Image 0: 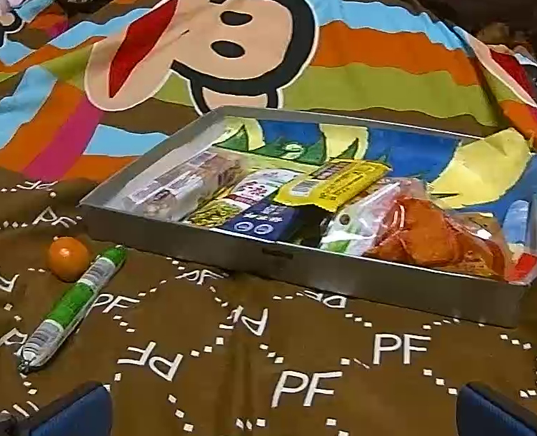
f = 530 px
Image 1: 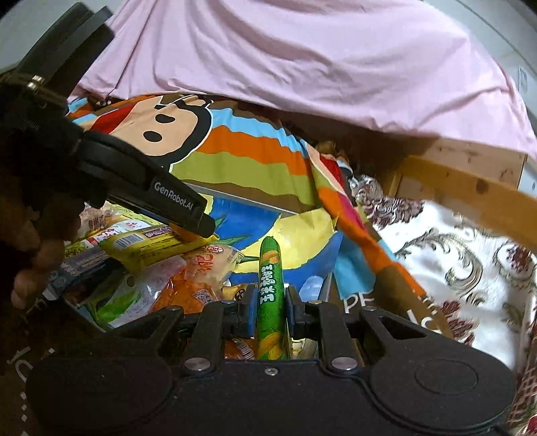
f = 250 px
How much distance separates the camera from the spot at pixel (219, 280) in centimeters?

18.1

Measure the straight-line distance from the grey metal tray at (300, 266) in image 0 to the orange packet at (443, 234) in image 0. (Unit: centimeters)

9.5

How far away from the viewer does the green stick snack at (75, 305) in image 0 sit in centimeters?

31.9

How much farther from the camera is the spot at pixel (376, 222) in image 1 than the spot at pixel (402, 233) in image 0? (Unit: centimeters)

5.2

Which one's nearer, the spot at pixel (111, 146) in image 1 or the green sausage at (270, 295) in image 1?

spot at pixel (111, 146) in image 1

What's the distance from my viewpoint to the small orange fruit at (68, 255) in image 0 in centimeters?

35.4

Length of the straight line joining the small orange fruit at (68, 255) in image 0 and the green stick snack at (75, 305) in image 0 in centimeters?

4.9

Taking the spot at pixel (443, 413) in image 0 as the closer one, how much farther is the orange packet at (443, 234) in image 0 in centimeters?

8.5

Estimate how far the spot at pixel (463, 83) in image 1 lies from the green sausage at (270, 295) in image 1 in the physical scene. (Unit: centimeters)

68.0

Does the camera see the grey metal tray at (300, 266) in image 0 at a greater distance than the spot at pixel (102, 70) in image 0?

no

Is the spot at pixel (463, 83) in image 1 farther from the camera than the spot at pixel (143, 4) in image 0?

no

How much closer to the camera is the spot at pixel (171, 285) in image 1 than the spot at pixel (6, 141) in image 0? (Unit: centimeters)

34.1

